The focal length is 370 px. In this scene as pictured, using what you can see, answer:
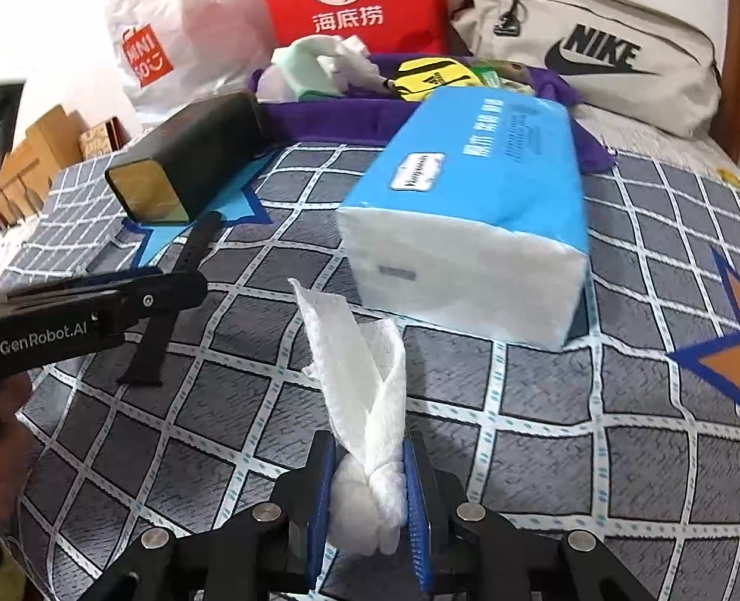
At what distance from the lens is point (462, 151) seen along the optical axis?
134 millimetres

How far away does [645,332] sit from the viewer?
131 millimetres

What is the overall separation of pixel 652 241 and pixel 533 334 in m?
0.13

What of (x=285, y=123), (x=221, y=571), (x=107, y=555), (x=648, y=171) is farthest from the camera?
(x=285, y=123)

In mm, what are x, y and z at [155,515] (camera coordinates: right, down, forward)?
(-89, 84, 112)

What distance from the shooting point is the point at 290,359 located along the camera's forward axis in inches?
5.92

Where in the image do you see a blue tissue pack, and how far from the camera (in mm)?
[467, 206], 114 mm

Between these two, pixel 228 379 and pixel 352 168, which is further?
pixel 352 168

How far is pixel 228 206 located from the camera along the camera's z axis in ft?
0.81

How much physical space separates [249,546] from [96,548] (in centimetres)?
11.7

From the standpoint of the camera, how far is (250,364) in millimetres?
152

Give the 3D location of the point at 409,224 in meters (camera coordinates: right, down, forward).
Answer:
(0.013, -0.025, 0.119)

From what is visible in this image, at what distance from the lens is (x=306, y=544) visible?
63 mm

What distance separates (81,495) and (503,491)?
185 mm

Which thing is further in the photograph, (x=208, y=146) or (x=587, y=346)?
(x=208, y=146)

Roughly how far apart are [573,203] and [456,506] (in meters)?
0.10

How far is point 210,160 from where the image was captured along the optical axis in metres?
0.25

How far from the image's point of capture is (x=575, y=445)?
0.10 metres

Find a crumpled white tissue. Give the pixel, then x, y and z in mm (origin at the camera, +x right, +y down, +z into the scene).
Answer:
(361, 378), at (-3, 26, 122)
